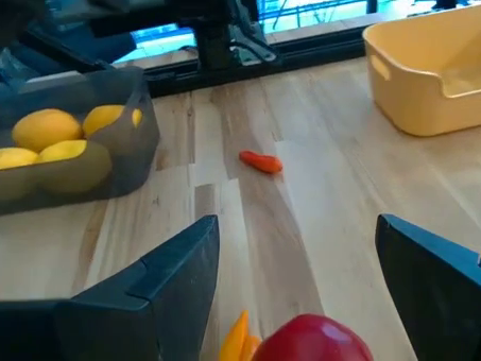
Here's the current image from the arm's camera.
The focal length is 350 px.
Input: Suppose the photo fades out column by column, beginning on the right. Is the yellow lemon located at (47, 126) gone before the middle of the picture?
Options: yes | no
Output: no
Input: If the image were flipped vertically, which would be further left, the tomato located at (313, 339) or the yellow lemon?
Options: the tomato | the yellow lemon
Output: the yellow lemon
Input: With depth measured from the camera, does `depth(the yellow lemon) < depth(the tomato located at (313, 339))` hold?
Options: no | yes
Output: no
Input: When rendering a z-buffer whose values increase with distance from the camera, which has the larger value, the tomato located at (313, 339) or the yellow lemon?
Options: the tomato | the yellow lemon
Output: the yellow lemon
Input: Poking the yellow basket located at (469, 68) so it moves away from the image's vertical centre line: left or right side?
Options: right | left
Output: left
